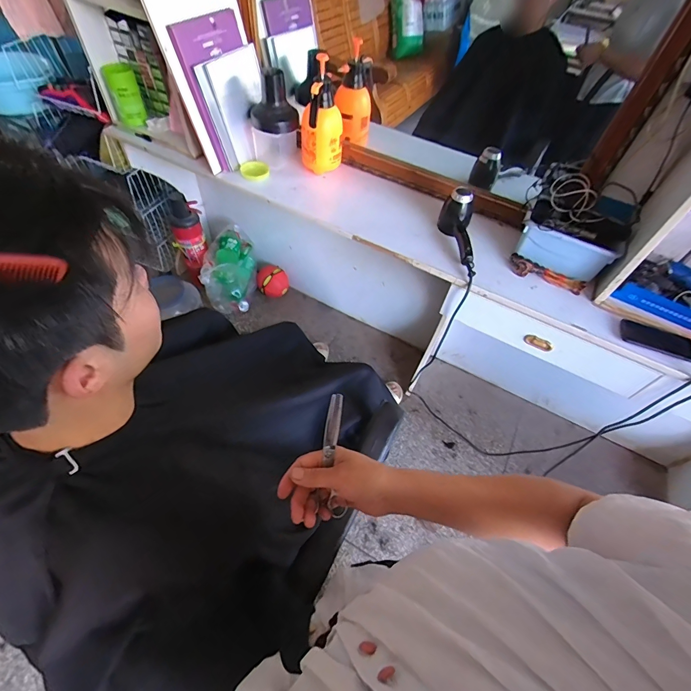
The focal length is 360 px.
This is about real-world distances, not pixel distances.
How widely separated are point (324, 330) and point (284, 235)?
1.590 feet

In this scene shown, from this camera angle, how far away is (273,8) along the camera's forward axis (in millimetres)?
1171

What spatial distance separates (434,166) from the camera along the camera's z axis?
152.2 cm

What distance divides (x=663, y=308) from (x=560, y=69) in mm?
1473

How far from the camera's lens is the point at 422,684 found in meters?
0.192

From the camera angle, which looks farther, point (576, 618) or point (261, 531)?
point (261, 531)

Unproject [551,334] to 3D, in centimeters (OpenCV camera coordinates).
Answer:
(53.0, -2.8, 92.3)

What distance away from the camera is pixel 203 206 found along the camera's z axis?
1806mm

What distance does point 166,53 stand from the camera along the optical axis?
956 millimetres

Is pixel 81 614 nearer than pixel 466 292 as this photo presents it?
Yes

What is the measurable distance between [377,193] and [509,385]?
101.8cm

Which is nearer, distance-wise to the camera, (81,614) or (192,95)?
(81,614)

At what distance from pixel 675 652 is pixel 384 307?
4.904ft

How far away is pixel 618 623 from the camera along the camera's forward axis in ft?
0.595

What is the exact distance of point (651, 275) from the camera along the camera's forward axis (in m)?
0.899

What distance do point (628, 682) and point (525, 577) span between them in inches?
2.84

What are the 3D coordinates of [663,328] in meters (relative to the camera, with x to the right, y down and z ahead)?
(0.778, -0.041, 0.878)

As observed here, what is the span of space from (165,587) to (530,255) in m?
1.051

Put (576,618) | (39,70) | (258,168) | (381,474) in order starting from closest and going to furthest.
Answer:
(576,618)
(381,474)
(258,168)
(39,70)

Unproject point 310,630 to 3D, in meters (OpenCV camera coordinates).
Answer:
(-0.035, 0.290, 0.365)

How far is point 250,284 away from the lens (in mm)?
1742

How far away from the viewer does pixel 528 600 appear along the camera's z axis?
0.212 meters

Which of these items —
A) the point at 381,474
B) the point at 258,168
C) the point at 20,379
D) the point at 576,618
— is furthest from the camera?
the point at 258,168
